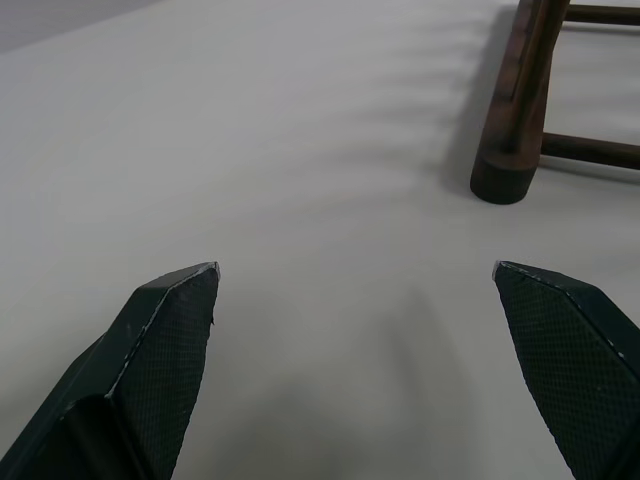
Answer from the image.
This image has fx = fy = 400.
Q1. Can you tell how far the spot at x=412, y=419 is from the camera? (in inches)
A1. 4.3

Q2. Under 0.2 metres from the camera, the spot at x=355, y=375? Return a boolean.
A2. True

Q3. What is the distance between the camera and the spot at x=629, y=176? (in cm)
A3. 17.4

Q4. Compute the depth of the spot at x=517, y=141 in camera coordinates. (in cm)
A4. 16.2

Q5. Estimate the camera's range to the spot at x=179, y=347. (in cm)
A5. 7.6

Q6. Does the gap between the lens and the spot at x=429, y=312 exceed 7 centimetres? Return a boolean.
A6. True

